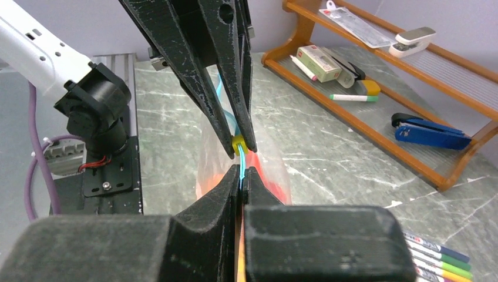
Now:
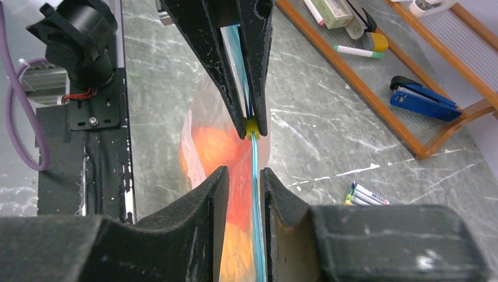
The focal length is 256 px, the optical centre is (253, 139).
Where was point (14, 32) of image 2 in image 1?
[42, 116]
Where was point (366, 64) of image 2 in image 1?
[364, 108]
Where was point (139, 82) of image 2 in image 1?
[150, 147]
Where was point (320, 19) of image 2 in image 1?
[312, 75]
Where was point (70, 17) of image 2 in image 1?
[90, 90]
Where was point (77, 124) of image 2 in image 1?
[91, 191]
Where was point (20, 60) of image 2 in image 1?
[45, 138]
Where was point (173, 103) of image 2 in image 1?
[183, 163]
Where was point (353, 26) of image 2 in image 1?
[343, 77]
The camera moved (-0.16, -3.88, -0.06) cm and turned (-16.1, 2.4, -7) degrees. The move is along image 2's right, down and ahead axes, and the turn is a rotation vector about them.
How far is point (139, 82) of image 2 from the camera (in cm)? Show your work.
In image 1: (150, 147)
Lens distortion: small
Without the rotation = (150, 147) rotated by (16.1, -2.4, 7) degrees = (137, 59)
Disparity in y = 59 - 82 = -23 px
Pixels from centre = 59 - 139 = -80 px
Depth = (focal length * move down - pixels from centre * move ahead) / disparity = (256 * (-3.88) - (-80) * (-0.06)) / (-23) = (-993.28 - 4.8) / (-23) = -998.08 / (-23) = 43.4 cm
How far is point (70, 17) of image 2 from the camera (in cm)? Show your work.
In image 1: (90, 90)
Lens distortion: small
Without the rotation = (90, 90) rotated by (16.1, -2.4, 7) degrees = (67, -18)
Disparity in y = -18 - 17 = -35 px
Pixels from centre = -18 - 139 = -157 px
Depth = (focal length * move down - pixels from centre * move ahead) / disparity = (256 * (-3.88) - (-157) * (-0.06)) / (-35) = (-993.28 - 9.42) / (-35) = -1002.7 / (-35) = 28.6 cm
